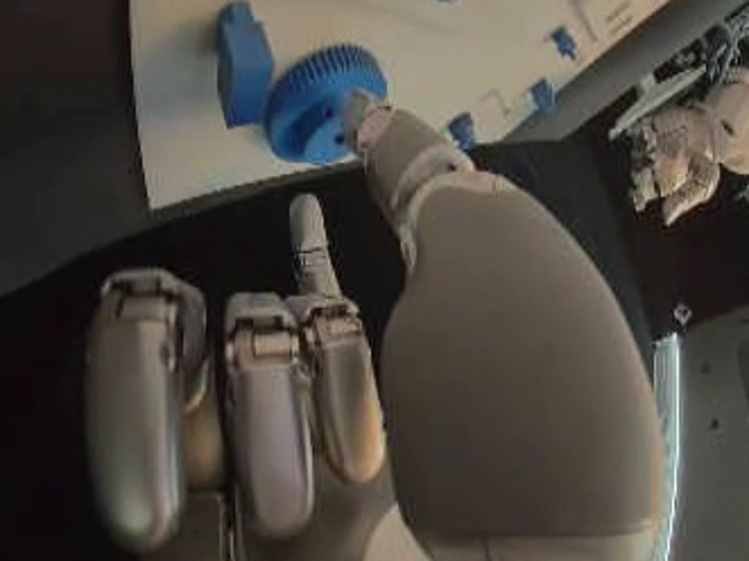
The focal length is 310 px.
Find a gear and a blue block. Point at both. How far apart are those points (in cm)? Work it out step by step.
Gear: at (317, 102), depth ~ 11.7 cm
Blue block: at (245, 62), depth ~ 7.1 cm
Difference in the image plane ~ 1.3 cm
Depth difference = 11.7 - 7.1 = 4.6 cm
Straight-line distance = sqrt(difference in the image plane**2 + depth difference**2) = sqrt(1.3**2 + 4.6**2) = 4.8 cm
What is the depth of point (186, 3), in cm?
6.3
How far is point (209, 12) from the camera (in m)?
0.071
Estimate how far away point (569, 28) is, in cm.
18.1
